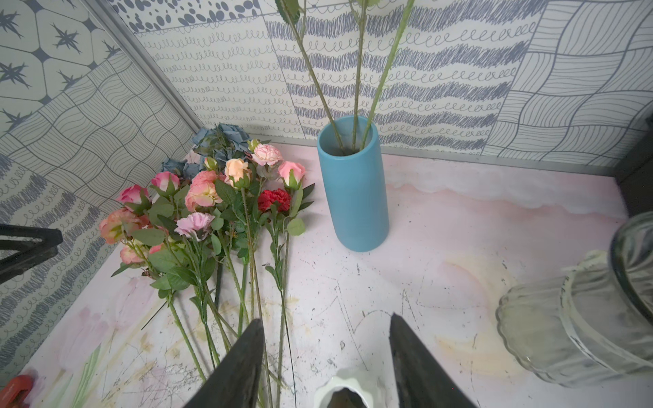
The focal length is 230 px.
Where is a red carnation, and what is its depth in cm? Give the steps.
Position in the image: (274, 199)
Opposite edges: (257, 200), (290, 200)
Apparent size = 290 − 257 = 33 px
Physical size ≈ 6.5 cm
Distance from the camera = focal length × physical size / apparent size = 230 × 6.5 / 33 = 45.3 cm
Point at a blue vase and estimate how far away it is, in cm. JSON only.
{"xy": [352, 191], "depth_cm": 27.7}
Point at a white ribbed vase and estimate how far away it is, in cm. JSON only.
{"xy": [349, 384], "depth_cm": 17.2}
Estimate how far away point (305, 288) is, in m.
0.399
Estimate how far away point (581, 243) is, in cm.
34.1
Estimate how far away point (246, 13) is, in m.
0.418
